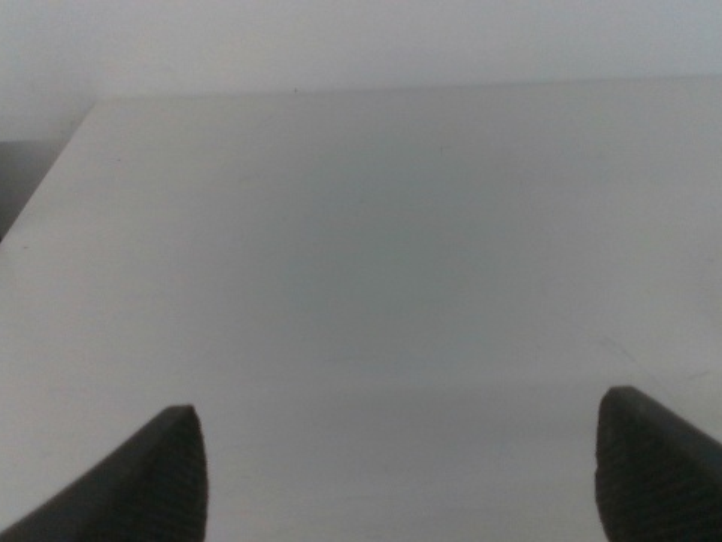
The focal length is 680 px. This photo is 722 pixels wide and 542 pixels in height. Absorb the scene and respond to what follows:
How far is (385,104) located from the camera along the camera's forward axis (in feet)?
1.93

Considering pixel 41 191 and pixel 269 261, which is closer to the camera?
pixel 269 261

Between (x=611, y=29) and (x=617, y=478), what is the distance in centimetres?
56.3

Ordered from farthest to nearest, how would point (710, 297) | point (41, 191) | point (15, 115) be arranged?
point (15, 115) → point (41, 191) → point (710, 297)

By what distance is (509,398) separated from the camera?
0.30 meters

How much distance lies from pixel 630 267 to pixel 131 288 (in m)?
0.28

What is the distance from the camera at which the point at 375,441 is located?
0.28m

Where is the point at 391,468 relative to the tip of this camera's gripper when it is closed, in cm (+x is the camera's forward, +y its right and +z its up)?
(15.6, 0.3, -5.1)

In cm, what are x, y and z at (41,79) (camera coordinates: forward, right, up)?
(61.3, -27.9, 16.8)

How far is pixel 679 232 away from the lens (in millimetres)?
404

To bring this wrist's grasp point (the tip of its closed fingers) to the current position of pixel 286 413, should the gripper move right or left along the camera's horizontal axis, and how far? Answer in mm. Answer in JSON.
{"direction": "left", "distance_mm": 42}

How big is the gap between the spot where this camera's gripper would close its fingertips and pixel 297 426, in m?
0.18

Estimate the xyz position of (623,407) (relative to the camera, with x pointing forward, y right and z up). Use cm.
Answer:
(10.5, 4.1, -2.1)

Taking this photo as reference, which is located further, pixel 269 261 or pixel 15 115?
pixel 15 115

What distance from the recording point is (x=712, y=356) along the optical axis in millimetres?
316

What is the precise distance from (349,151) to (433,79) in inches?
5.72

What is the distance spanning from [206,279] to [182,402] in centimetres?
9.6

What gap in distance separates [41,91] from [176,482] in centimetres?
60.7

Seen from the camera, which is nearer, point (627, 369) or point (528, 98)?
point (627, 369)

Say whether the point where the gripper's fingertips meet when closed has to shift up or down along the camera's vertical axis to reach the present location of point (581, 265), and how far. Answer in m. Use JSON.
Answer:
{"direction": "up", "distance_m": 0.032}

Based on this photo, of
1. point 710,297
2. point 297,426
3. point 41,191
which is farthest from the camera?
point 41,191

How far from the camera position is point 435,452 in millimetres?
279

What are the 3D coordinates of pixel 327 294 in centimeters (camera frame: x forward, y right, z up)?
(37.3, -1.8, -1.3)

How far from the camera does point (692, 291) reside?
0.36m

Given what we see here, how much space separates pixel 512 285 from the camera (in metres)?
0.37

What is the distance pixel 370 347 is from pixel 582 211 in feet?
0.60

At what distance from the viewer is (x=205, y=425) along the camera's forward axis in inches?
11.82
